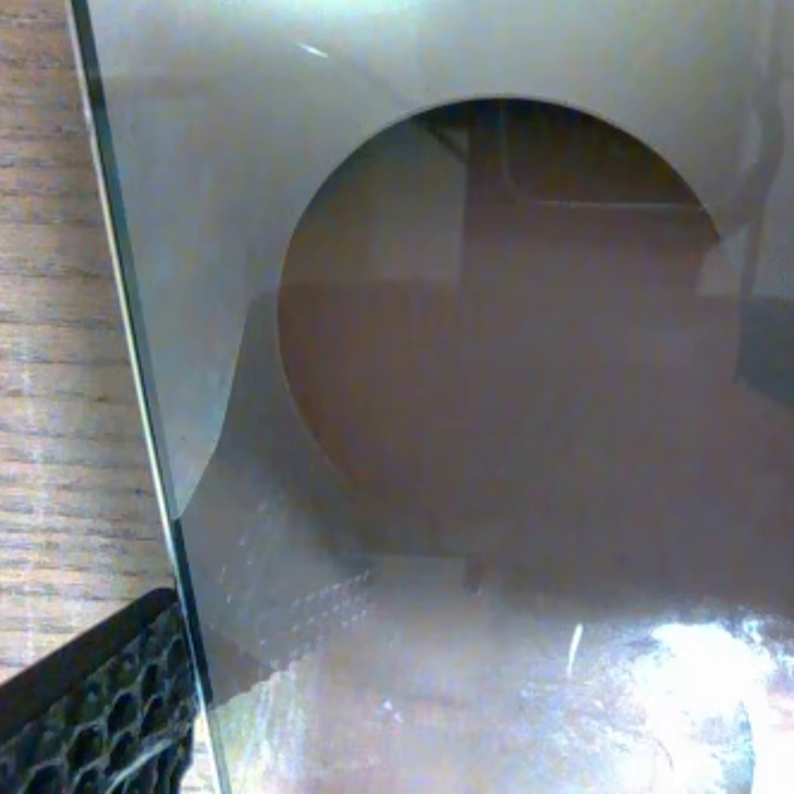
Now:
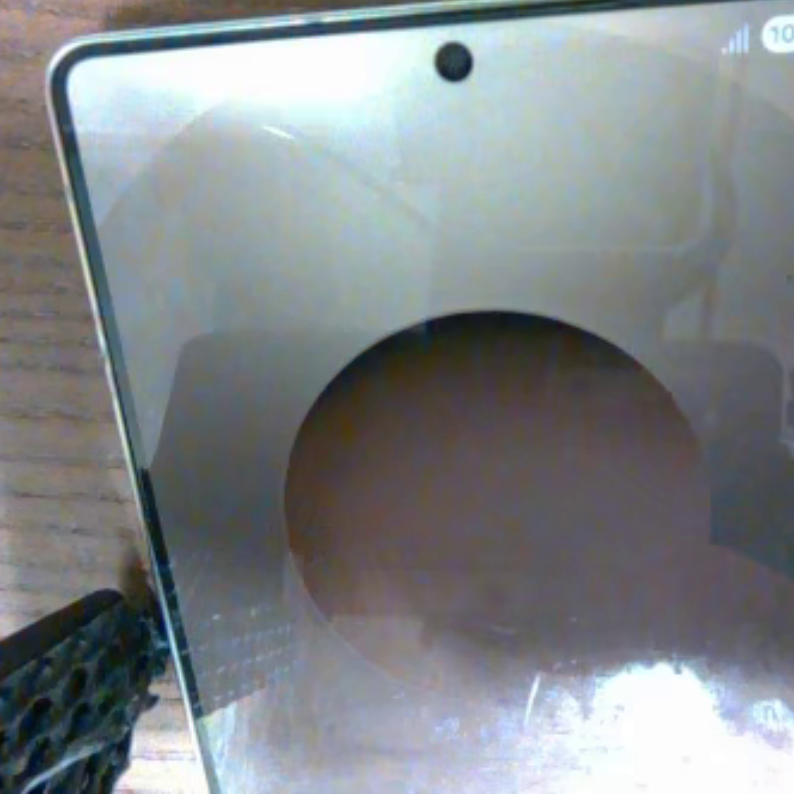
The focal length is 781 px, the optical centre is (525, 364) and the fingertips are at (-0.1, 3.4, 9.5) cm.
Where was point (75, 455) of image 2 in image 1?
[96, 317]
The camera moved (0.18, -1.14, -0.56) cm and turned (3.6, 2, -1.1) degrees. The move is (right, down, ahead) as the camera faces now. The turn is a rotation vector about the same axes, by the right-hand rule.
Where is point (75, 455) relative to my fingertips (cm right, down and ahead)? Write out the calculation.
In image 1: (96, 317)
Lens distortion: small
With the camera's turn undone = (96, 317) rotated by (-3.6, -2, 1.1) degrees = (61, 357)
Disparity in y = 357 - 455 = -98 px
Pixels from centre = 357 - 364 = -7 px
Depth = (focal length * move down - pixels from centre * move ahead) / disparity = (781 * (-1.14) - (-7) * (-0.56)) / (-98) = (-890.34 - 3.92) / (-98) = -894.26 / (-98) = 9.1 cm
Right of the camera = (x - centre x) * depth / focal length = (75 - 525) * 9.1 / 781 = -5.2 cm
Down from the camera = (y - centre y) * depth / focal length = (455 - 364) * 9.1 / 781 = 1.1 cm
Offset = (right, down, depth) - fingertips = (-5.2, 1.1, 9.1) - (-0.1, 3.4, 9.5) = (-5.1, -2.3, -0.4) cm
Between the fingers? no
